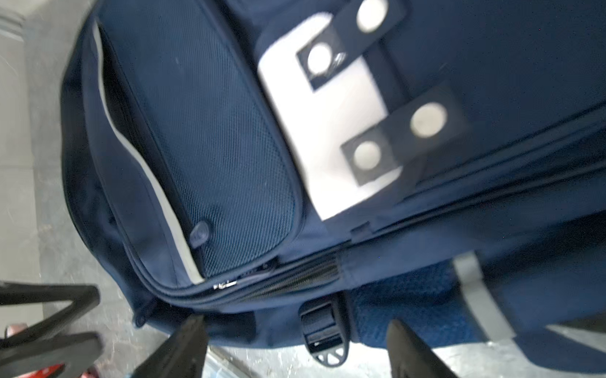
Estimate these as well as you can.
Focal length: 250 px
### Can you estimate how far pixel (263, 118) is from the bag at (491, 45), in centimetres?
approximately 11.8 cm

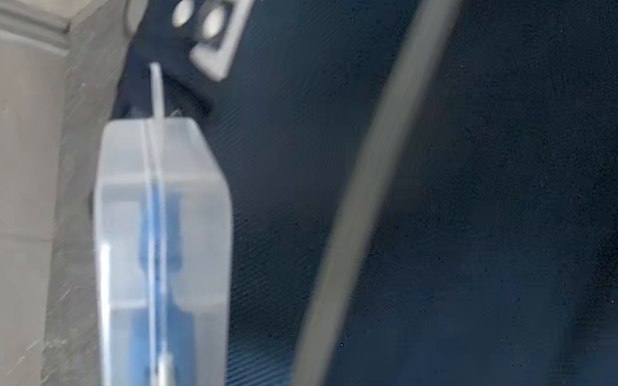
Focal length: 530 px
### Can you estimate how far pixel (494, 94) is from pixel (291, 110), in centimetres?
approximately 7.4 cm

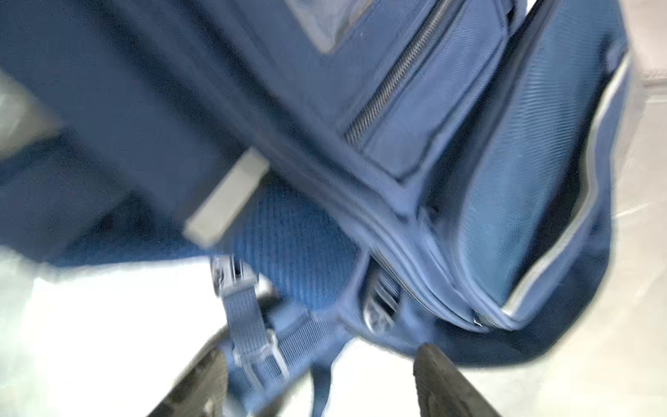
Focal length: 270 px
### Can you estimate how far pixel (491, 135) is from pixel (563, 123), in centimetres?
approximately 8.6 cm

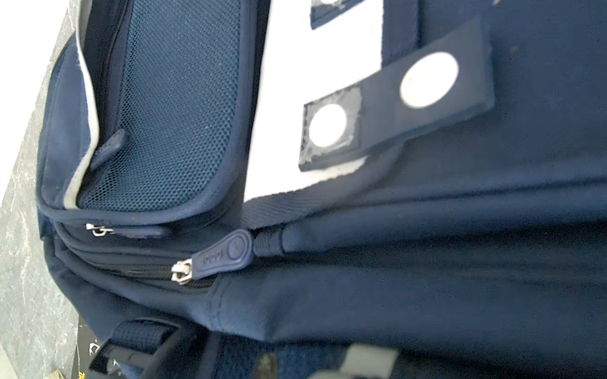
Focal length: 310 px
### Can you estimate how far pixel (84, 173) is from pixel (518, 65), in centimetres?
approximately 20.6 cm

